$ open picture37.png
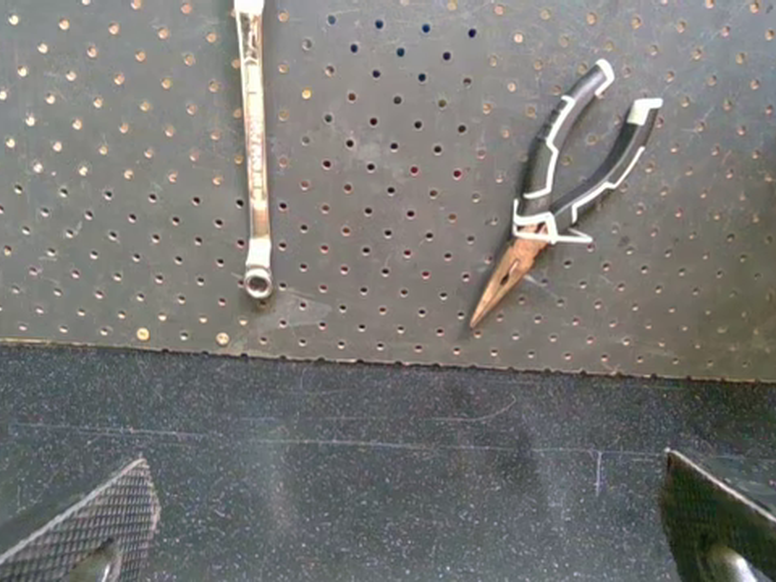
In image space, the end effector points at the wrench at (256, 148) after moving up.
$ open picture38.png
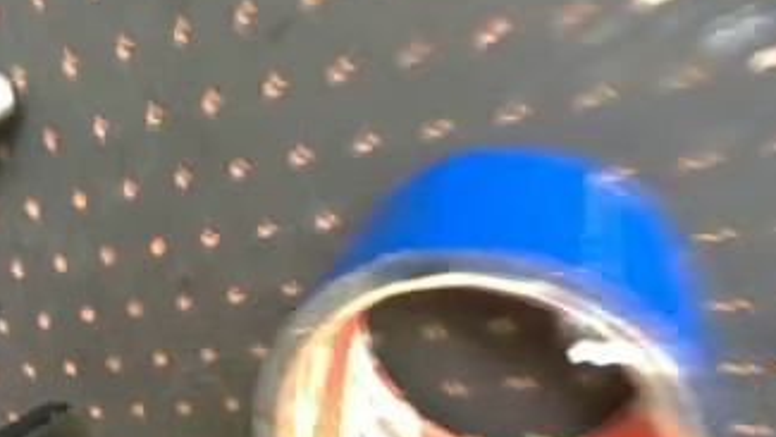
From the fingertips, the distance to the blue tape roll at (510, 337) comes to 100 millimeters.
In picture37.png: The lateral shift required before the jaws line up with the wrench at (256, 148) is 94 millimeters left.
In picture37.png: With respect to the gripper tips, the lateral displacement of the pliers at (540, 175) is 70 millimeters right.
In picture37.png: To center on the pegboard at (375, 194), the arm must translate left.
